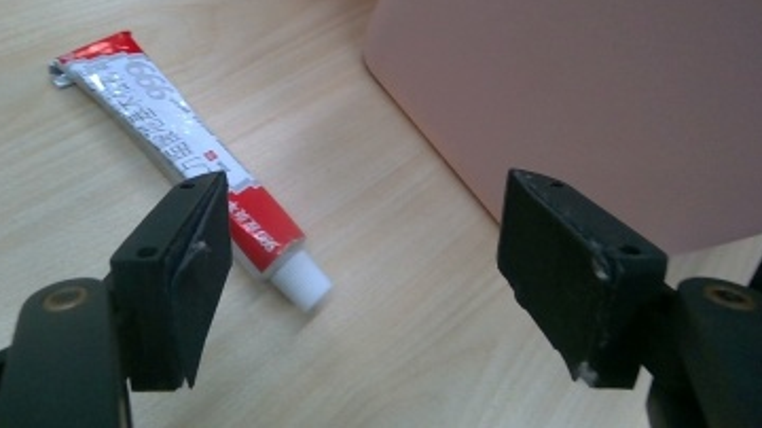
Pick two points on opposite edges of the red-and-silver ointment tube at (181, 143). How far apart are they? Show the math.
Actual size ≈ 12.5 cm
Edges: (81, 46), (329, 286)
Size in pixels = √((329 − 81)² + (286 − 46)²) = 345 px
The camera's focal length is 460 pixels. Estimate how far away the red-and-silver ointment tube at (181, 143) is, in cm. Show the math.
Depth = focal length × actual size / size in pixels = 460 × 12.5 / 345 = 16.7 cm
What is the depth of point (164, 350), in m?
0.07
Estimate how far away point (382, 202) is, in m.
0.19
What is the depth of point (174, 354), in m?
0.07
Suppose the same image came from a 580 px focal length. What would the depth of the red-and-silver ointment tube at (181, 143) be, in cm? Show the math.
Depth = focal length × actual size / size in pixels = 580 × 12.5 / 345 = 21.0 cm
